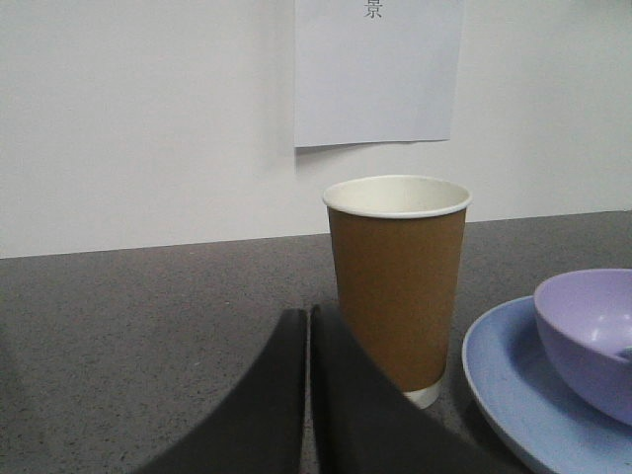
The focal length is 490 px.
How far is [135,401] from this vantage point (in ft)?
1.030

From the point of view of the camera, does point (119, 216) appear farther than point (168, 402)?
Yes

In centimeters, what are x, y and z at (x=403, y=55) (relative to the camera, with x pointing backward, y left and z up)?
(-57.9, -11.3, 19.1)

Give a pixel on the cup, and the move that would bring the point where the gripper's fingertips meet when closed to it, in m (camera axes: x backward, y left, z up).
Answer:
(398, 287), offset (-0.144, -0.049, -0.008)

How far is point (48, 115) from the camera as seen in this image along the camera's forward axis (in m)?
0.564

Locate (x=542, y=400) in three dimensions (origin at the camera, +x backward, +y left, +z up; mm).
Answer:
(-284, -135, -105)

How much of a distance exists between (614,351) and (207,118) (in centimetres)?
46.0

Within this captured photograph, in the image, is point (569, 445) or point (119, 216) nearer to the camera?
point (569, 445)

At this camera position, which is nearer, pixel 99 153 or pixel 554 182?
pixel 99 153

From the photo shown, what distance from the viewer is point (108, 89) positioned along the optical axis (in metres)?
0.562

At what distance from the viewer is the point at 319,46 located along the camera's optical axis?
1.810 ft

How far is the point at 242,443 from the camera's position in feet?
0.212

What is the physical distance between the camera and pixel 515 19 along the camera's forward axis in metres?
0.590

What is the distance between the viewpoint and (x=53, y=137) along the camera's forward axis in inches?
22.52

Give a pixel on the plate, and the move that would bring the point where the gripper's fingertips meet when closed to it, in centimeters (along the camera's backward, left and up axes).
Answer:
(495, 375), offset (-17.8, -11.3, -6.6)

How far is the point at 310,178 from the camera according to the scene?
619 mm

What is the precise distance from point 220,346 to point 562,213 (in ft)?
1.689

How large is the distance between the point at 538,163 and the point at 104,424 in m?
0.584

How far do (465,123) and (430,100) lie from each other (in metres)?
0.058
